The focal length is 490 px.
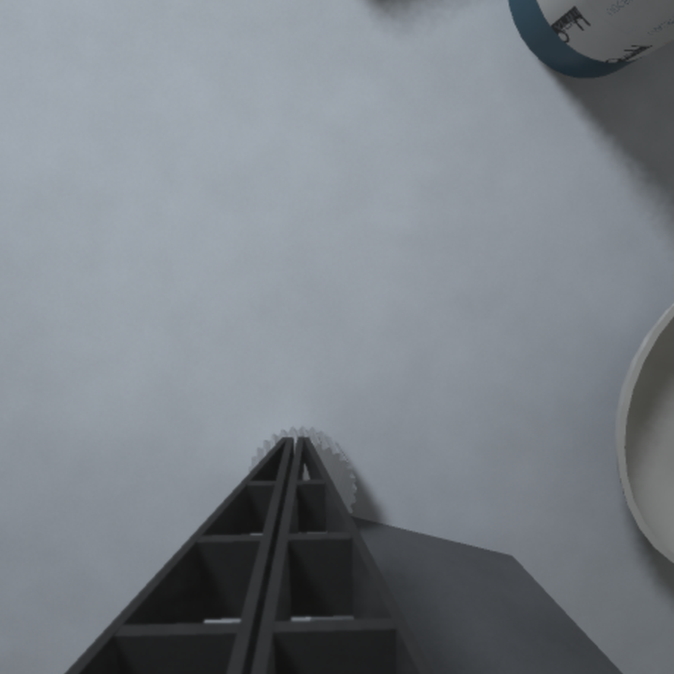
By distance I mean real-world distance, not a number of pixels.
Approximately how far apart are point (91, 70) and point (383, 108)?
0.099m

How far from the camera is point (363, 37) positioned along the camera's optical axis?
0.173m

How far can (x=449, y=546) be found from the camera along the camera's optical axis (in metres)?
0.197

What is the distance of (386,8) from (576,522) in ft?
0.726

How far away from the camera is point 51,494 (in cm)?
17.4

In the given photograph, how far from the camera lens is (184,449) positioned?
180 millimetres

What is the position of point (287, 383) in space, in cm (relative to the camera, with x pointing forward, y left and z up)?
(18.4, 1.9, -1.8)

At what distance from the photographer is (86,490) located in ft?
0.576

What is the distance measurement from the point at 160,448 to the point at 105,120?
0.375ft

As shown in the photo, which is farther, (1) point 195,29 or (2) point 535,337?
(2) point 535,337

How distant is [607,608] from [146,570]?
0.666 feet

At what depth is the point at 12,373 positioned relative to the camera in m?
0.166

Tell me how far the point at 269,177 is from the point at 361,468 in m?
0.116

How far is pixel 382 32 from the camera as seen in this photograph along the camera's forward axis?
17.4 cm

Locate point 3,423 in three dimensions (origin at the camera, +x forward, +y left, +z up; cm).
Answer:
(16.8, 11.5, -3.0)

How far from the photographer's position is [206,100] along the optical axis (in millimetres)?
166

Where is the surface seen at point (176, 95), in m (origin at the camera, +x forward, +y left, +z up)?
(0.164, 0.054, 0.081)

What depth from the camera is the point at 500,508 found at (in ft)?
0.678

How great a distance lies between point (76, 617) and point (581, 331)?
22.6 centimetres
